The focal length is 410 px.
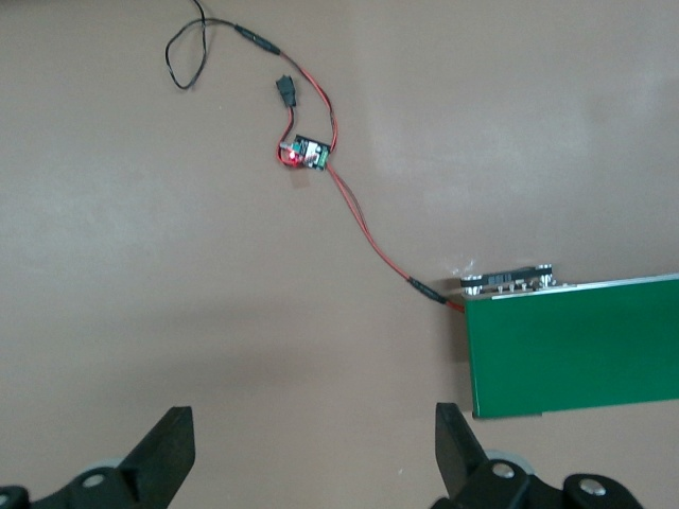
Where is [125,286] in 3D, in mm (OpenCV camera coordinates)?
(-303, 39, 571)

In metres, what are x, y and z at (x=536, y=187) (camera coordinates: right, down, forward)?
(0.259, -0.097, 0.547)

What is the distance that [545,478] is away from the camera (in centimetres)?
57.7

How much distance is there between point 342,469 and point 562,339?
34.6cm

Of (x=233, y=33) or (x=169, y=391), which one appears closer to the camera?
(x=233, y=33)

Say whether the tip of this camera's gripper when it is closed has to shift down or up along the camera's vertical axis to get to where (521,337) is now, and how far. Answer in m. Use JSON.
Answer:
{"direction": "down", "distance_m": 0.033}

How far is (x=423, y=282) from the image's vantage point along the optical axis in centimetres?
56.1

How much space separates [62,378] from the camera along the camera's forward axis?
58.3 cm

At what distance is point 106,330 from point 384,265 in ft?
1.317

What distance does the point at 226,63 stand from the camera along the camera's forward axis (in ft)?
1.788

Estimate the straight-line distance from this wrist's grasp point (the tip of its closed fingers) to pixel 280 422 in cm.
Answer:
45.5

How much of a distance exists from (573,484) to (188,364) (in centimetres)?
55.9

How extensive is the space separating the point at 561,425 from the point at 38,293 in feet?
2.488

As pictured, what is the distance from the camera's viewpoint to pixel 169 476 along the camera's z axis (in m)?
0.128

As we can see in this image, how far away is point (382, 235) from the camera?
558 mm

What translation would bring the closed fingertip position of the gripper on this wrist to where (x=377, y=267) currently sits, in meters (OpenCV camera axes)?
(0.057, -0.051, 0.397)

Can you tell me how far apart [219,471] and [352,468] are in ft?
0.631

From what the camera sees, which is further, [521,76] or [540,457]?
[540,457]

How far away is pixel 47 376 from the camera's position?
58.3 centimetres

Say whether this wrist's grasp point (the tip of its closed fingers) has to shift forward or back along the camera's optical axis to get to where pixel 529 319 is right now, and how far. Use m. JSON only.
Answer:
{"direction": "forward", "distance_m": 0.329}

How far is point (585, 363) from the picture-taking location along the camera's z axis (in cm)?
49.3

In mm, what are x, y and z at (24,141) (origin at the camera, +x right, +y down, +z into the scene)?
(-436, -161, 559)

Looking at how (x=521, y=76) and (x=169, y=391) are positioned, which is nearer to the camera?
(x=521, y=76)

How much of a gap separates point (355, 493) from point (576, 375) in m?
0.341

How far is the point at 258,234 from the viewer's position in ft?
1.843
